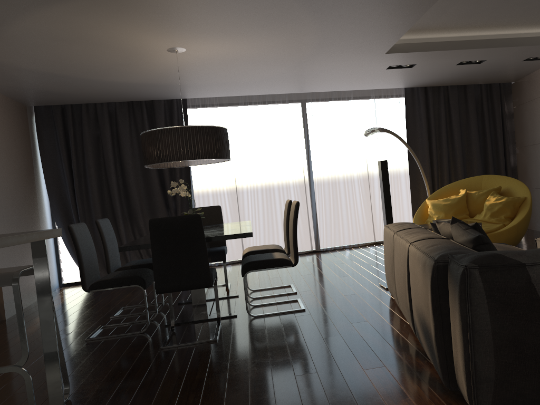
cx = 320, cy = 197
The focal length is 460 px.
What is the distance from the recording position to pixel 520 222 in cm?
534

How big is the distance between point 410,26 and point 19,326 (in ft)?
12.7

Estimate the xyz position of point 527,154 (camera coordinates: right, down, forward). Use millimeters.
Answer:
(3404, -712, 7662)

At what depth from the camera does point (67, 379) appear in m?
2.71

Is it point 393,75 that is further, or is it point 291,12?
point 393,75

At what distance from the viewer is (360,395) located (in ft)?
7.75

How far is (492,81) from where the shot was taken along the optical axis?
7.59 metres

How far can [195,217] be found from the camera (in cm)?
339

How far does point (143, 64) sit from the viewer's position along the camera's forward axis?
4.76 meters

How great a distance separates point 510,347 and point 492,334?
8 centimetres

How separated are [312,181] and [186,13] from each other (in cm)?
421

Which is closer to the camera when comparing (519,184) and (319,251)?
(519,184)

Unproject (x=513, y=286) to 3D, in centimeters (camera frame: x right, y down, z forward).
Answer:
(81, 37, 196)

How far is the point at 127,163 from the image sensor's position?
6.61 m

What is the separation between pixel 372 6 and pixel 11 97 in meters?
4.54

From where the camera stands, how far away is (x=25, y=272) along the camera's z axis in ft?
8.64

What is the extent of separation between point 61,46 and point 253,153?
3.56 m

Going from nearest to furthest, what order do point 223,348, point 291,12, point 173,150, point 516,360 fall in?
point 516,360 → point 223,348 → point 291,12 → point 173,150

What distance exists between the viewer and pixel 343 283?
5.01 m

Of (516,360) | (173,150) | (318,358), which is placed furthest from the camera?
(173,150)

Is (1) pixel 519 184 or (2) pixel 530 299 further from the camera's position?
(1) pixel 519 184

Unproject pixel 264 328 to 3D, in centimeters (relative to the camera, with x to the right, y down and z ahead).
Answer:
(-45, 103, 368)

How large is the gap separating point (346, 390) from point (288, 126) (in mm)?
5500
